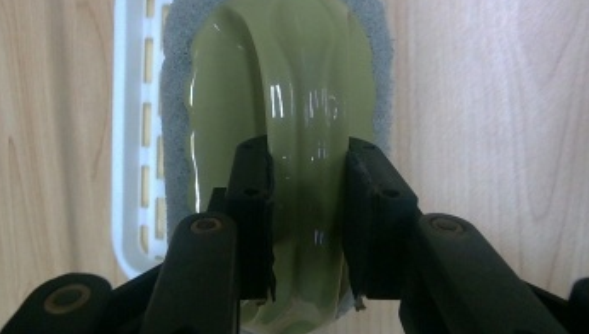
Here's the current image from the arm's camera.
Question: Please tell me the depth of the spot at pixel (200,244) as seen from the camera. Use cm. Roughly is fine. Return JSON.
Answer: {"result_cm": 7}

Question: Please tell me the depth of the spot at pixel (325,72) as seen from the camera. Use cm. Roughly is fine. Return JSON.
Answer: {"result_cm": 10}

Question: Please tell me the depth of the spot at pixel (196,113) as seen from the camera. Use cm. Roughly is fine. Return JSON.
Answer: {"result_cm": 12}

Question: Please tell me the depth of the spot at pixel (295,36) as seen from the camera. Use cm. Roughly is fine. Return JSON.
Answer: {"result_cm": 10}

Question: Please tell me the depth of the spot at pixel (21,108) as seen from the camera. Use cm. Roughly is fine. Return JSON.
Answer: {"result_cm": 20}

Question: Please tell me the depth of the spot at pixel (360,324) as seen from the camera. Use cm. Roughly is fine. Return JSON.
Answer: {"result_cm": 19}

